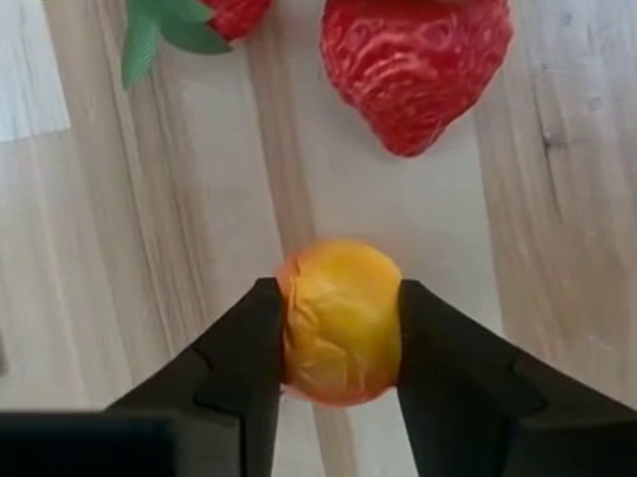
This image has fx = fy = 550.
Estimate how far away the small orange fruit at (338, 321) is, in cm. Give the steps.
True size ≈ 3.0 cm
Opposite edges: (338, 239), (338, 405)
Apparent size = 405 - 239 = 166 px
Depth = focal length · true size / apparent size = 550 · 3.0 / 166 = 9.9 cm
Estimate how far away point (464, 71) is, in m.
0.086
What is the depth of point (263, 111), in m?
0.117
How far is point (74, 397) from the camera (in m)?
0.138
